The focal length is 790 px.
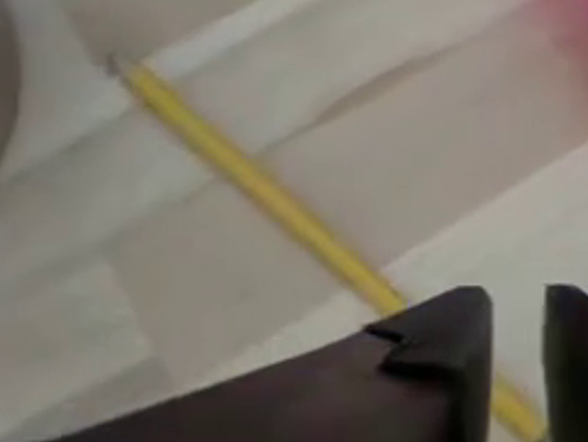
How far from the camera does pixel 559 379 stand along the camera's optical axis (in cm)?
8.9

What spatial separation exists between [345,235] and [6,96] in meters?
0.104

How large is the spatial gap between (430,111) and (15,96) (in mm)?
122

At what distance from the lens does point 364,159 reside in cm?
23.7

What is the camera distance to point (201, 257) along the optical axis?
0.764ft

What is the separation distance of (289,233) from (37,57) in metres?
0.093

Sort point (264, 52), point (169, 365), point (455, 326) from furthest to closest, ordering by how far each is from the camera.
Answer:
point (264, 52), point (169, 365), point (455, 326)

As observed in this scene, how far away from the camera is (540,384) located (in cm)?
21.8

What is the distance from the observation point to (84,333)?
0.230m

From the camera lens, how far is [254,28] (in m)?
0.249

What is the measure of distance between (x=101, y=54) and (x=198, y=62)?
29 millimetres

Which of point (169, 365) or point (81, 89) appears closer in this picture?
point (169, 365)

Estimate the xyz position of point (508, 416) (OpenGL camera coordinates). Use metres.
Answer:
(0.060, -0.055, -0.216)

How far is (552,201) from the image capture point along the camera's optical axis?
0.230 meters

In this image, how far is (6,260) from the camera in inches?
9.29

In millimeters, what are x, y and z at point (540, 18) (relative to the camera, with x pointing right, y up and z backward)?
(80, 65, -244)

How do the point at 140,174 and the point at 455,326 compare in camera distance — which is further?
the point at 140,174

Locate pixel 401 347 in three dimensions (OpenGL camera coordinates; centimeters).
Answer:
(1.1, -1.3, -8.2)

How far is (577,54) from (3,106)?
0.172 m

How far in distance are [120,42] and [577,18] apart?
14.4 cm

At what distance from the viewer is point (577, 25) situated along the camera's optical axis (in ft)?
0.796

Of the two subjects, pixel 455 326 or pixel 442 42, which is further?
pixel 442 42

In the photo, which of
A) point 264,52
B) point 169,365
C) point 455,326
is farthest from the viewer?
point 264,52
